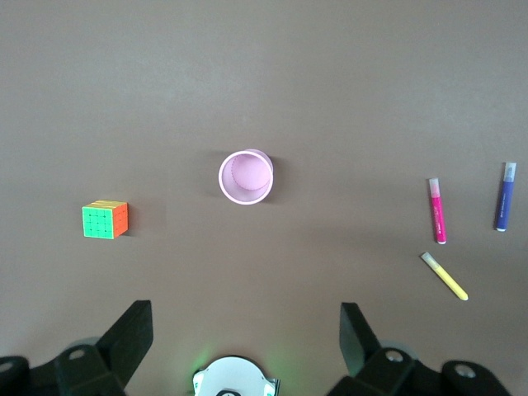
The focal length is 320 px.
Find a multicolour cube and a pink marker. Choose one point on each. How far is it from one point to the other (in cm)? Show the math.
Multicolour cube: pixel (105, 218), depth ≈ 59.9 cm
Pink marker: pixel (440, 234), depth ≈ 61.4 cm
Difference across the image ≈ 64.1 cm
Depth difference = 61.4 - 59.9 = 1.5 cm
Straight-line distance = sqrt(difference across the image^2 + depth difference^2) = sqrt(64.1^2 + 1.5^2) = 64.1 cm
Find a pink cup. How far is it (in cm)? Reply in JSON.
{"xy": [246, 171], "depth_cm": 61.3}
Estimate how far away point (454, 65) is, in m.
0.55
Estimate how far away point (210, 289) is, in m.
0.68
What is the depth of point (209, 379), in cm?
69.8
